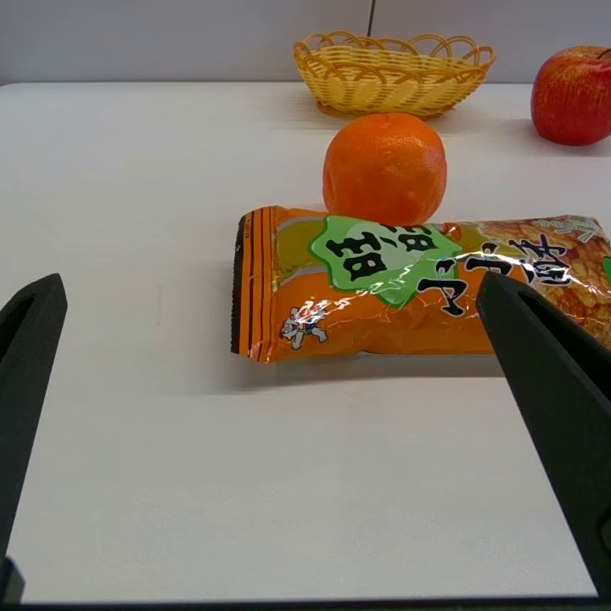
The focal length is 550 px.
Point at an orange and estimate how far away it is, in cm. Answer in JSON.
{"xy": [385, 168], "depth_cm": 31.2}
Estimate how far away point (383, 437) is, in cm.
24.3
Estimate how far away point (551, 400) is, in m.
0.094
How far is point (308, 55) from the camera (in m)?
0.484
